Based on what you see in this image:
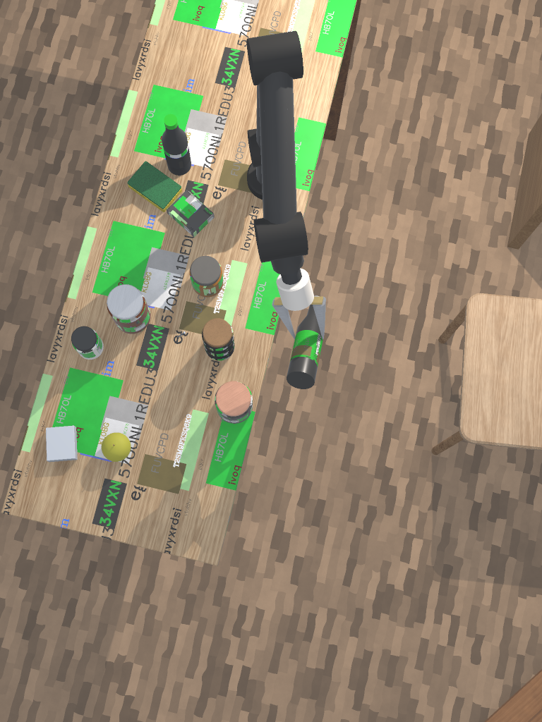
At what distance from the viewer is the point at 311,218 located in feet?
10.250

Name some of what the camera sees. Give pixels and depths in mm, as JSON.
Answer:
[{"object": "jar", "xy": [218, 339], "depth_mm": 1997}]

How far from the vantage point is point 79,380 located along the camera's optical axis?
2.114 m

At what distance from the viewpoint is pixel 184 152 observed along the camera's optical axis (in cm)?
212.7

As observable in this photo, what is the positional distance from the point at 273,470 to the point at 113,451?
99.4cm

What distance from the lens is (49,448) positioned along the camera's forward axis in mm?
2050

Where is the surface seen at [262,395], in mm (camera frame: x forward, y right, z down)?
(2985, -27, 114)

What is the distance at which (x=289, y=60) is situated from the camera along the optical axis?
5.304 ft

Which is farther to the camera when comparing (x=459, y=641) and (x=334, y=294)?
(x=334, y=294)

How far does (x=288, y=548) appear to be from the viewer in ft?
9.438

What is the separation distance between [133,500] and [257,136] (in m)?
0.870

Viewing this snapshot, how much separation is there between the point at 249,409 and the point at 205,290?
1.009 ft

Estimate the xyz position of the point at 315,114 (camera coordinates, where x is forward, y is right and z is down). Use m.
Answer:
(2.272, 0.112, -0.628)

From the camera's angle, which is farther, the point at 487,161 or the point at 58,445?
the point at 487,161

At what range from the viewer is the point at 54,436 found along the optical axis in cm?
205.6

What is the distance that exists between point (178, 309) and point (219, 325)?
19.1cm

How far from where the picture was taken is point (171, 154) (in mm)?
2119

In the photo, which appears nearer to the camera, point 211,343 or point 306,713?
point 211,343
